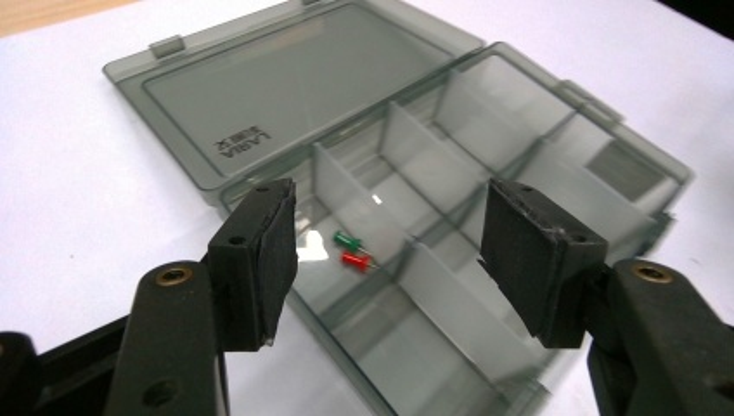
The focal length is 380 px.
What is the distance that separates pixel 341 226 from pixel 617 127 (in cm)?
16.7

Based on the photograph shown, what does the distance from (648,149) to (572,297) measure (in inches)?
7.09

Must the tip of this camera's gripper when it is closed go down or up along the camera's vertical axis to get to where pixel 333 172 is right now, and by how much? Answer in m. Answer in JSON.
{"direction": "up", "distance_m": 0.024}

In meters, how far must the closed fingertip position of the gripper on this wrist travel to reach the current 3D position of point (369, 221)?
0.06

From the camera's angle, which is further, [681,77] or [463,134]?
[681,77]

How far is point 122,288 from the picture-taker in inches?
6.52

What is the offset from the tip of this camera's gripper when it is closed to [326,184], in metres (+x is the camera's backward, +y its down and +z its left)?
(-0.069, -0.019, 0.029)

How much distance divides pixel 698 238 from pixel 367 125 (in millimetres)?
210

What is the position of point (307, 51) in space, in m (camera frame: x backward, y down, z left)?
(-0.259, -0.109, 0.041)

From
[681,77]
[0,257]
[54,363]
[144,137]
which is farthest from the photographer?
[681,77]

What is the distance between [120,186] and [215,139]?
0.05 meters

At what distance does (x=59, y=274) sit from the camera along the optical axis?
0.17 m

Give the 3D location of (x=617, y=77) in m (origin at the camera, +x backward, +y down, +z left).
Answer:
(-0.304, -0.107, -0.204)

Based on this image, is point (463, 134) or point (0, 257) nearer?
point (0, 257)

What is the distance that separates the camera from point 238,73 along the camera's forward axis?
0.24 m

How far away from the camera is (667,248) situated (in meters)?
0.22

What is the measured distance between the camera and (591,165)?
0.23 meters

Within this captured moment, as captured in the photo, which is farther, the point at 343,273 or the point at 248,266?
the point at 343,273

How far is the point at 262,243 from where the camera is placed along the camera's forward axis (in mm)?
78

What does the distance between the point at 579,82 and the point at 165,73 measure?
296 mm

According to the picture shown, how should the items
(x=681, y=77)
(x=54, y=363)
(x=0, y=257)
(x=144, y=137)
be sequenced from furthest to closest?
(x=681, y=77)
(x=144, y=137)
(x=0, y=257)
(x=54, y=363)

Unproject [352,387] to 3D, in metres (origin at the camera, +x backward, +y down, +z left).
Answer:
(-0.156, 0.075, 0.006)

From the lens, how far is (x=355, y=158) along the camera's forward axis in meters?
0.22

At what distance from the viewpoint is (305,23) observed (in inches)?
10.84

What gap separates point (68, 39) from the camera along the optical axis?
243mm

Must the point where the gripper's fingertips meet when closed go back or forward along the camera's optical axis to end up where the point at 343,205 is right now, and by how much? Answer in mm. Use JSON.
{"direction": "forward", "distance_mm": 66}

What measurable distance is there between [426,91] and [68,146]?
0.650 ft
